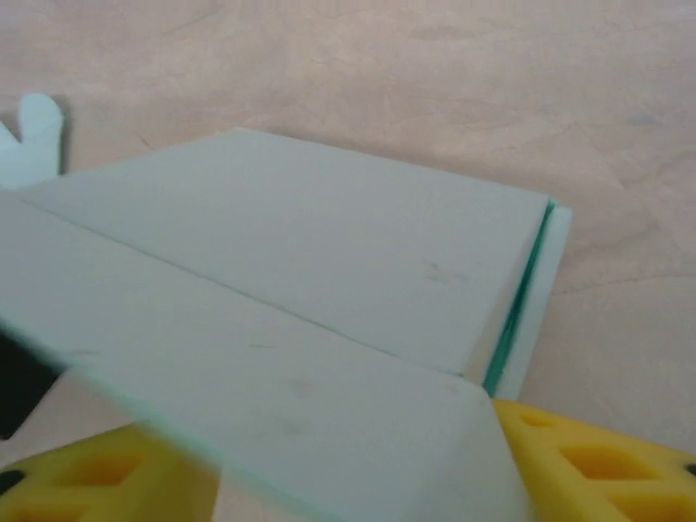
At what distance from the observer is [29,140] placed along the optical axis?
30.5 cm

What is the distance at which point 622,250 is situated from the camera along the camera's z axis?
6.67 inches

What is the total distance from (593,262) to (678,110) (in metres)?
0.08

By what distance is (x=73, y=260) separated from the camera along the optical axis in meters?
0.10

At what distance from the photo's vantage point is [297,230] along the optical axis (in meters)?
0.13

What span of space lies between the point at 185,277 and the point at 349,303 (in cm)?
3.8

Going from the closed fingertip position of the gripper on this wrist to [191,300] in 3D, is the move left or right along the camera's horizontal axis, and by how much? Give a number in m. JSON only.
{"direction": "left", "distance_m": 0.033}

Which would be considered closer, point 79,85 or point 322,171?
point 322,171

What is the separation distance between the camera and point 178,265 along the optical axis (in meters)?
0.10

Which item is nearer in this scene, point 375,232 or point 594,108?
point 375,232

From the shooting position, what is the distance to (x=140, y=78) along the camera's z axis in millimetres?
305

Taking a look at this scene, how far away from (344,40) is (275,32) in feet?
0.18

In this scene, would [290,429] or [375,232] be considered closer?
[290,429]

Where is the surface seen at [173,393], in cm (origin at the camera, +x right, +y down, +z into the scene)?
(-2.7, 2.1, 6.7)

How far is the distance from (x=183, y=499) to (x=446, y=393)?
0.05 m

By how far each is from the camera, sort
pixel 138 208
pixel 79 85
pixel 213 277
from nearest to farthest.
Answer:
1. pixel 213 277
2. pixel 138 208
3. pixel 79 85

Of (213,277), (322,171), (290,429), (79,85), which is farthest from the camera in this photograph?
(79,85)

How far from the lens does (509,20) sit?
235mm

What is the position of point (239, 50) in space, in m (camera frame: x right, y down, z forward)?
(-0.070, -0.144, 0.287)

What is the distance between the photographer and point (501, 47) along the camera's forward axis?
0.23m

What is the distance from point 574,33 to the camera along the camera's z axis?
0.720ft

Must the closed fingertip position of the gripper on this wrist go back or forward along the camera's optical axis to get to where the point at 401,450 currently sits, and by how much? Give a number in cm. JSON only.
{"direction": "back", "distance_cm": 3.1}

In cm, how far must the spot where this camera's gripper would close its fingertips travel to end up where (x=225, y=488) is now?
11.0

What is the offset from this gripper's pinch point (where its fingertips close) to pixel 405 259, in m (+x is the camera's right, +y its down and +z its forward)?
(0.016, -0.036, 0.027)

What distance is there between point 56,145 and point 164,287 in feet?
0.89

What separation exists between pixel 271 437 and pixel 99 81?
34.9 cm

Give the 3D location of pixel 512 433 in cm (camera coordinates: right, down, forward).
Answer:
(3.0, 3.0, 7.5)
